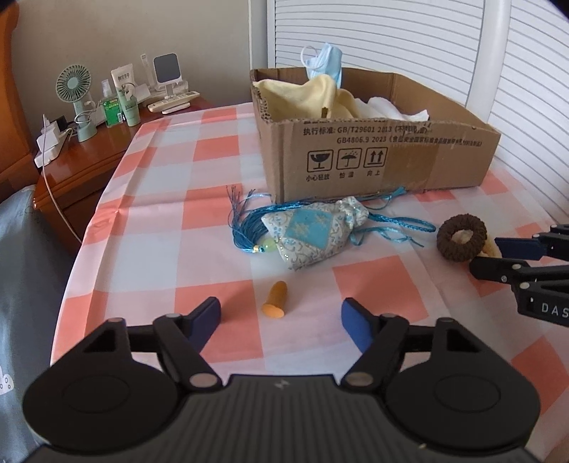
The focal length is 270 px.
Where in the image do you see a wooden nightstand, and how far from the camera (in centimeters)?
(82, 167), 41.4 centimeters

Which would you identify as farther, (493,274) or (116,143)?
(116,143)

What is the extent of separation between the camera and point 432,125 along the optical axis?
0.600ft

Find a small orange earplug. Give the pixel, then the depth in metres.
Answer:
(276, 298), 0.159 metres

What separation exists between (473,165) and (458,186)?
3.1 cm

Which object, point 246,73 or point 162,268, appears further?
point 246,73

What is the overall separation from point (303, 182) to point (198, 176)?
120 millimetres

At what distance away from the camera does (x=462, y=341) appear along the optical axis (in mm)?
73

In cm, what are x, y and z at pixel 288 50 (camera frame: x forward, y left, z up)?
(74.2, -2.3, 65.0)

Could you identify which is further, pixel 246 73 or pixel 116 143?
pixel 246 73

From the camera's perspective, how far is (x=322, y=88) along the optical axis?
9.48 inches

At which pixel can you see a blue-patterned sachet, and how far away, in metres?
(313, 235), 0.182 metres

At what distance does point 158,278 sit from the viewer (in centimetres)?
17.9

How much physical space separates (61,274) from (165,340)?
54.8 centimetres

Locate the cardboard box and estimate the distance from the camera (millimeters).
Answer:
(356, 159), 201 millimeters

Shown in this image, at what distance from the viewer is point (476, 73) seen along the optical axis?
304mm

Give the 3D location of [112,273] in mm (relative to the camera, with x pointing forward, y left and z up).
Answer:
(179, 134, -26)

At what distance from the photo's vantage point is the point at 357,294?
17.0 cm

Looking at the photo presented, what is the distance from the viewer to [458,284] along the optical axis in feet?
0.56

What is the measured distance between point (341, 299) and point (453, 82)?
0.52m

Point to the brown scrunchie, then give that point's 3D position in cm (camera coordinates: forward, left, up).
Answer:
(462, 237), at (18.2, -15.0, 0.2)

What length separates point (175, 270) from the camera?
0.605ft
